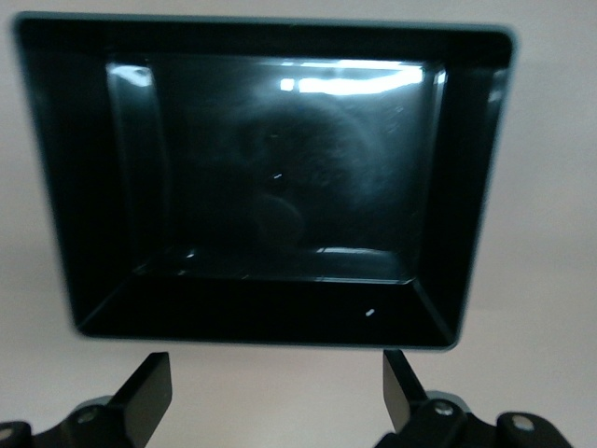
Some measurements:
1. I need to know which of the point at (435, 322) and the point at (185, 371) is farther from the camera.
The point at (185, 371).
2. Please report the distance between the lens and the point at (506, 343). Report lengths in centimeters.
40.6 cm.
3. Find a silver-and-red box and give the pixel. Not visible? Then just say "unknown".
unknown
